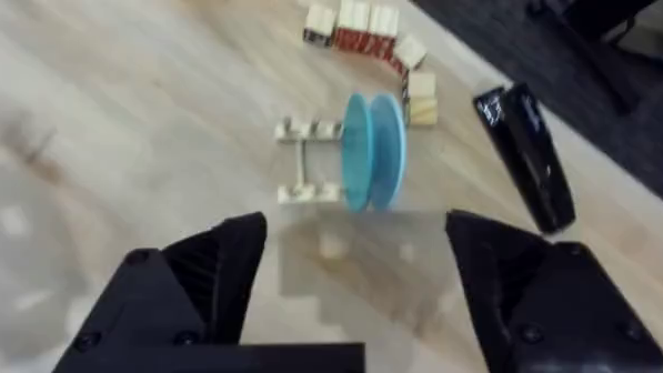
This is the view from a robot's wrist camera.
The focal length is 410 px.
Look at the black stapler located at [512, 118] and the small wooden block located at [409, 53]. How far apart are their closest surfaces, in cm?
7.7
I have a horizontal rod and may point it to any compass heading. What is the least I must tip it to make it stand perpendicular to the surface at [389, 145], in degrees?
15
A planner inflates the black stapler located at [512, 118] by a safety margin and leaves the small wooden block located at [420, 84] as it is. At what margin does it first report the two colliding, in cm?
5.3
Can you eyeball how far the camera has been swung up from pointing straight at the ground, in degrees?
7
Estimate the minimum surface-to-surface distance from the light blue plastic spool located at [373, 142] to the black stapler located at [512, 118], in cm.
12.9
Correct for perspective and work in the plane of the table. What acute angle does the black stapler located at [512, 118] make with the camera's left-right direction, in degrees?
63
